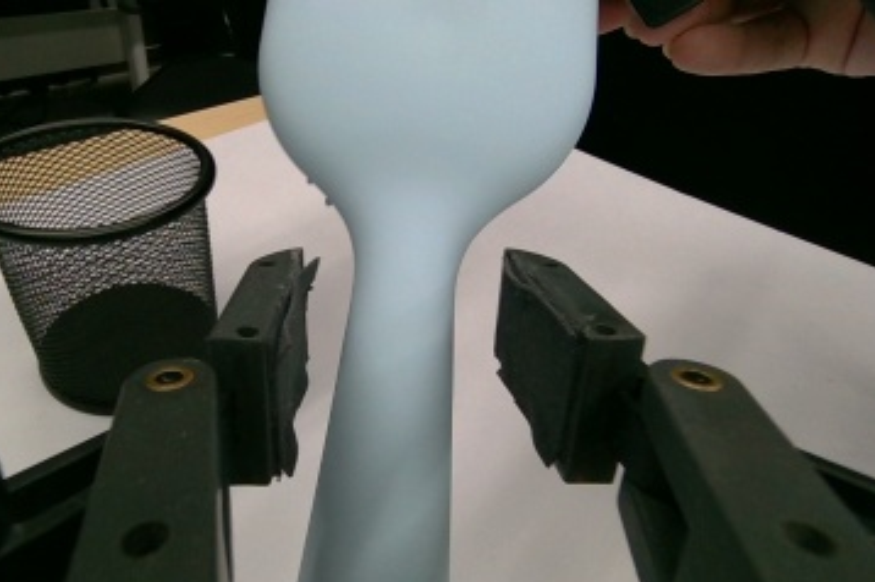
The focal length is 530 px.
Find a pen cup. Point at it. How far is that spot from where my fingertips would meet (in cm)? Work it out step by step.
Where the fingertips would meet: at (415, 303), depth ~ 11.2 cm
Pen cup: at (79, 191), depth ~ 23.0 cm
Forward = object depth - fingertip depth = 23.0 - 11.2 = 11.8 cm
Right of the fingertips ~ -13.6 cm
Down from the fingertips ~ -4.6 cm
Straight-line distance = sqrt(forward**2 + right**2 + down**2) = sqrt(11.8**2 + (-13.6)**2 + (-4.6)**2) = 18.6 cm
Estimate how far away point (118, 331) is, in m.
0.20
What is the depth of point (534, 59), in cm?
10.1
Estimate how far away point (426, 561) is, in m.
0.10
